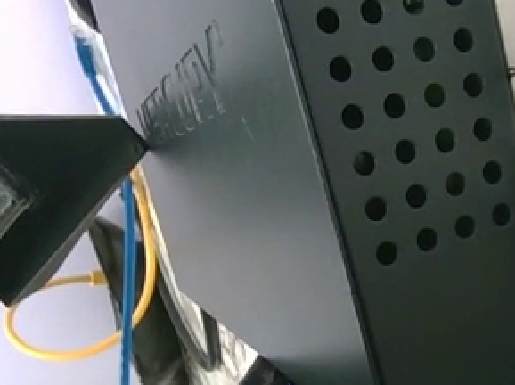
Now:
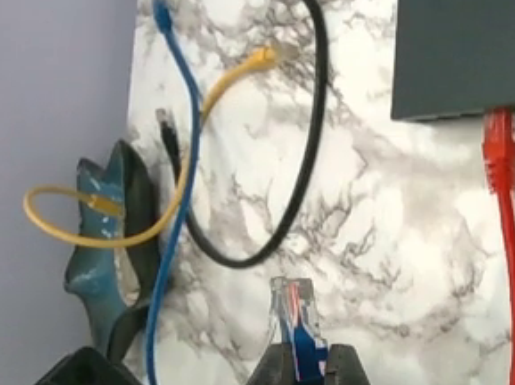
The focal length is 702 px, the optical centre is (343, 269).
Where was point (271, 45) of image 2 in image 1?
hidden
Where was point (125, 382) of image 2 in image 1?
moved
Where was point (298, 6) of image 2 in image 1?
hidden
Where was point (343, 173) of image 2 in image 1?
hidden
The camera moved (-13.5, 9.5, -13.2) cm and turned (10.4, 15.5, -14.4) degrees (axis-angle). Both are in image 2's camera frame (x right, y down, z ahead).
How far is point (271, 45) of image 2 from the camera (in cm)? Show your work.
Same point in image 1: hidden, so can't triangulate
Estimated depth ≈ 46.6 cm
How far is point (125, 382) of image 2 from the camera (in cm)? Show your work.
Same point in image 1: it moved, so can't triangulate
Estimated depth ≈ 23.9 cm
